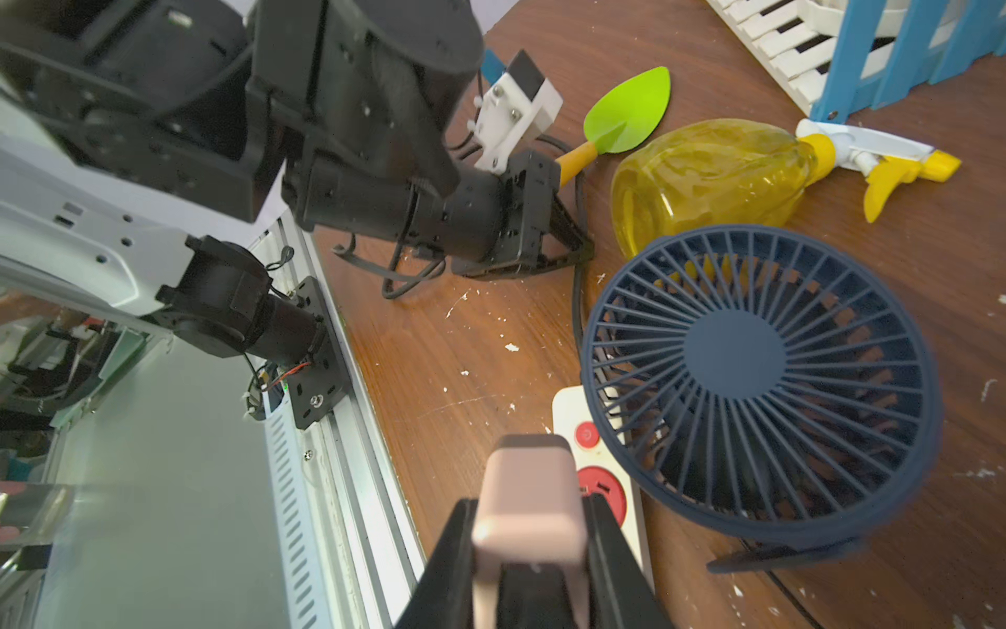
A grasp on the dark blue desk fan located at (763,381) requires a jaw opening of about 11.6 cm.
Measured from the camera, the farther of the pale pink plug located at (525,478) and the dark blue desk fan located at (763,381) is the dark blue desk fan.
